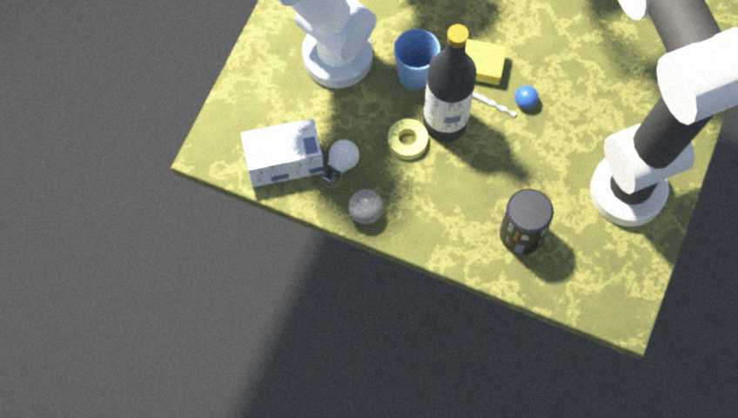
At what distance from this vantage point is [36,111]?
298.1 centimetres

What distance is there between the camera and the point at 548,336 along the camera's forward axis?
2.766 meters

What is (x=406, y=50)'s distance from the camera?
197.4cm

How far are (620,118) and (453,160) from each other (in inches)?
11.73

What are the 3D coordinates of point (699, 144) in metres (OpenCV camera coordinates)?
(0.559, -0.108, 1.963)

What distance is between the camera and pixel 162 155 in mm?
2937

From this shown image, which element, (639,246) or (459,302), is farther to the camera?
(459,302)

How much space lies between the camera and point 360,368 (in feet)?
8.982

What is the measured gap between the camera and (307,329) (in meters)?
2.772

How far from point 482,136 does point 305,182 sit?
1.017 feet

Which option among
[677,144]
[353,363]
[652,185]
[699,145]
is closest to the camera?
[677,144]

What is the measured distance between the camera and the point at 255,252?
2.843 m

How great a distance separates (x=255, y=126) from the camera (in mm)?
1975

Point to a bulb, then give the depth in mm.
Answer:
(339, 160), 1905 mm

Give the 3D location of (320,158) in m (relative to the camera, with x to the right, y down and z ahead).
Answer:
(-0.079, -0.081, 1.887)

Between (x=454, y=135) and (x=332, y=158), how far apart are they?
21.0cm

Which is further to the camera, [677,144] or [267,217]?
[267,217]

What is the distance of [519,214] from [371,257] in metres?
1.069
